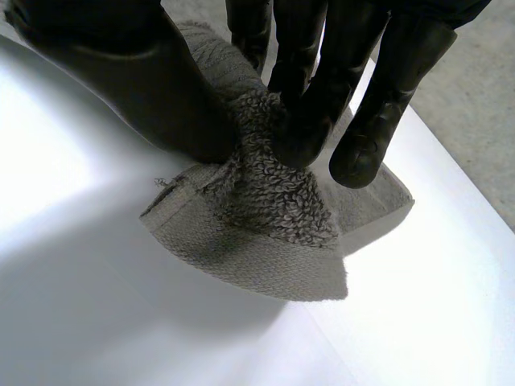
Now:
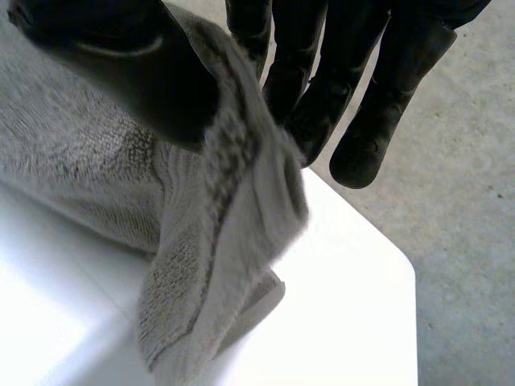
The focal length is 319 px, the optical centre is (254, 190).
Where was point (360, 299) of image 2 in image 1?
[500, 311]
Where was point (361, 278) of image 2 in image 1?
[499, 286]
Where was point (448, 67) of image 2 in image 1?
out of view
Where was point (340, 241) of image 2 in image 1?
[477, 238]
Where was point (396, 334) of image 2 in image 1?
out of view
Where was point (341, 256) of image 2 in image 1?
[479, 256]
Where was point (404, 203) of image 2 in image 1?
out of view
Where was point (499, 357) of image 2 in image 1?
out of view
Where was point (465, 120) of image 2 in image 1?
out of view
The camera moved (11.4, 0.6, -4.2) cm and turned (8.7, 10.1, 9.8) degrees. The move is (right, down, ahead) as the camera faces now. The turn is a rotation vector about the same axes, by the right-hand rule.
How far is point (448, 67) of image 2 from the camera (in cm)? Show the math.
In image 1: out of view, so can't triangulate
Estimated depth ≈ 55.8 cm
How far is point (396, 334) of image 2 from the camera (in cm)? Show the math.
In image 1: out of view, so can't triangulate
Estimated depth ≈ 47.1 cm
